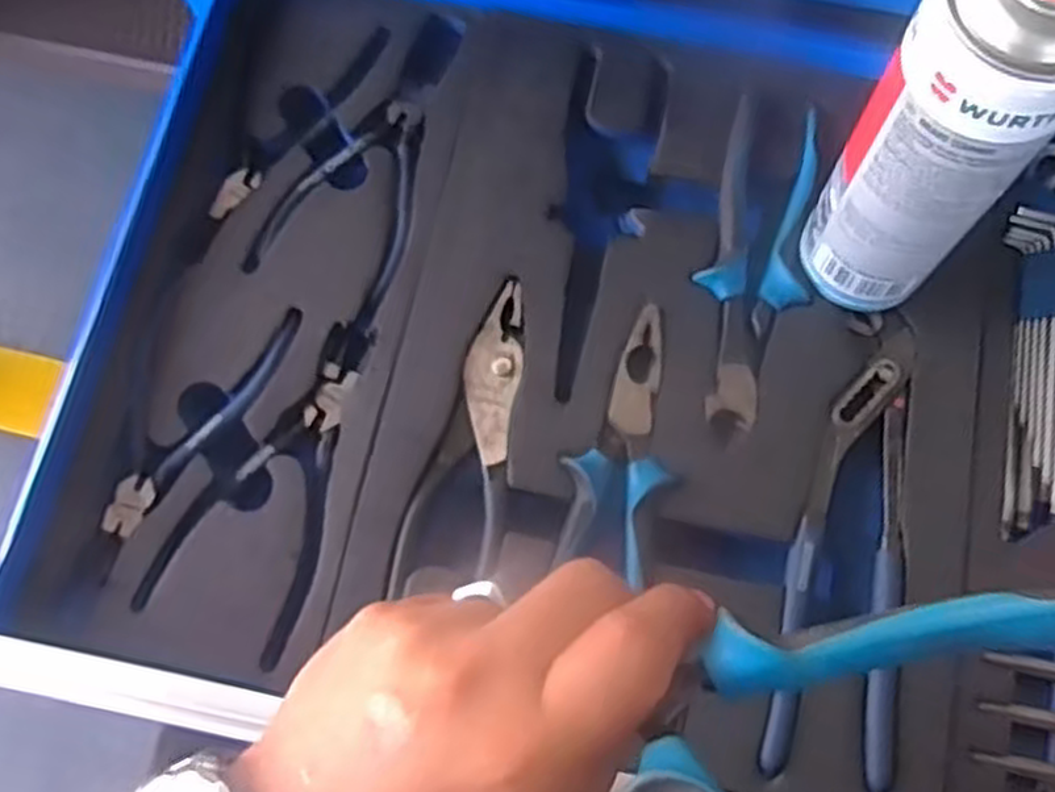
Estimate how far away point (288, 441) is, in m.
0.456
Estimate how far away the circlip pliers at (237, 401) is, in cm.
46.9
